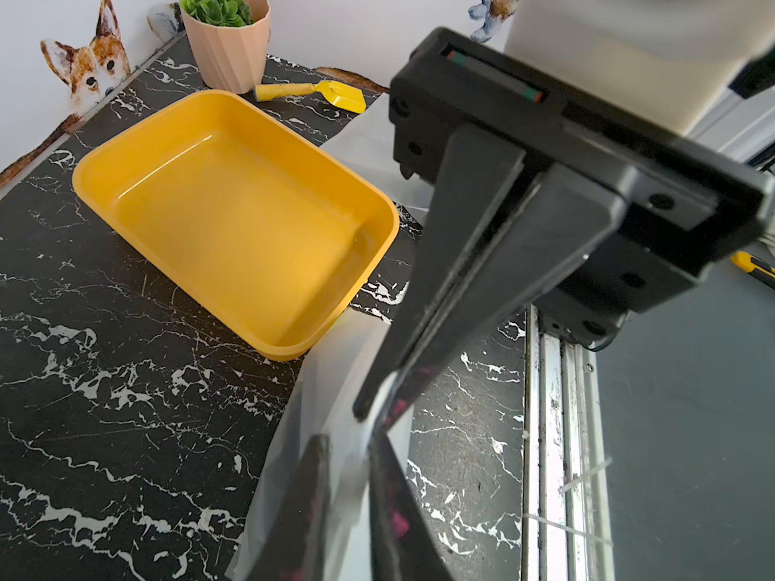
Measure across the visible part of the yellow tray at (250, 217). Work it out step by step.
Real size ≈ 34.4 cm
Edges: (138, 124), (351, 297)
Size in the image = sqrt((351 - 138)^2 + (297 - 124)^2) = 274 px
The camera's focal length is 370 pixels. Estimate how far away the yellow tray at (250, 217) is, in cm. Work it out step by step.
Distance = focal length * real size / size in the image = 370 * 34.4 / 274 = 46.5 cm
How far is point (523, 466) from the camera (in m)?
0.41
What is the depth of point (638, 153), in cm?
9.9
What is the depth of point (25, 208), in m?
0.47
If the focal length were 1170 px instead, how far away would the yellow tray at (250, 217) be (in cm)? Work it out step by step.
Distance = focal length * real size / size in the image = 1170 * 34.4 / 274 = 146.9 cm
